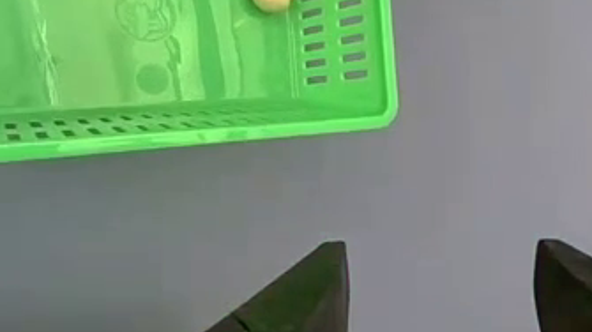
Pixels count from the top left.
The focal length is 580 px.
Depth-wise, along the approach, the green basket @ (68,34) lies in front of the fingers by 4.4 in.
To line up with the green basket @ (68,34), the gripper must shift left.
